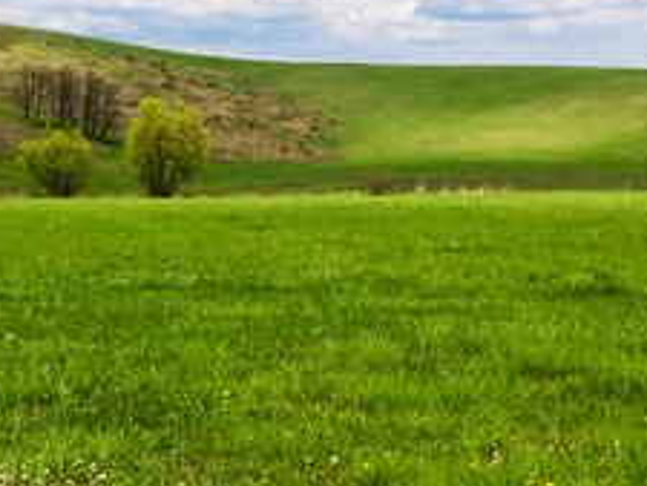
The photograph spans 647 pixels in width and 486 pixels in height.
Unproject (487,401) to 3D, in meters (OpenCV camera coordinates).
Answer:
(1.82, 1.77, 14.55)

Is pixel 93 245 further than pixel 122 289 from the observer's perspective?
Yes

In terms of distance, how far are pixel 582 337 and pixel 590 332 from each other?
0.50 metres

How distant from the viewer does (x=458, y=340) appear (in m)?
18.3

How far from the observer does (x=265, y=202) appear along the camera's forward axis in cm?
6494

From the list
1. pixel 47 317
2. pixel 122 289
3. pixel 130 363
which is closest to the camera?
pixel 130 363

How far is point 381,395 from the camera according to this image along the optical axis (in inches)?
581

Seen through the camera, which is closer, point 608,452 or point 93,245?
point 608,452

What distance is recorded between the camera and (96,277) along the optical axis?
26.6 metres

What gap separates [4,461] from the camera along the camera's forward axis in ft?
37.8

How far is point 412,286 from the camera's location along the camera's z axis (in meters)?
24.9

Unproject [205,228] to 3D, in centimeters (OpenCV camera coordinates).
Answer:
(-410, -49, 4260)

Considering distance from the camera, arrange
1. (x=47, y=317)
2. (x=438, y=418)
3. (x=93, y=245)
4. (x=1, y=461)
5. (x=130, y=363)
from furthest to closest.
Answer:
(x=93, y=245)
(x=47, y=317)
(x=130, y=363)
(x=438, y=418)
(x=1, y=461)

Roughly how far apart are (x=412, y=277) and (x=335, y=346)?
28.1 feet

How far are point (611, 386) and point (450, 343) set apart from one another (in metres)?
3.11

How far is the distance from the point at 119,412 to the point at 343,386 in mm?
2846

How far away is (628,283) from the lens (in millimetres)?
25105

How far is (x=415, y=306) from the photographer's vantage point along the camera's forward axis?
72.3 ft

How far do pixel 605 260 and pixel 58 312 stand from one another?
14.3 meters

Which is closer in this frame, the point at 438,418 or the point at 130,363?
the point at 438,418

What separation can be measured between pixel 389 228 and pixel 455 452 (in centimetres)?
2906

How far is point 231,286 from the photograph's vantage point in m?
25.2

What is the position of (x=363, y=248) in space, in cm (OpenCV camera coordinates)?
(103, 13, 3339)
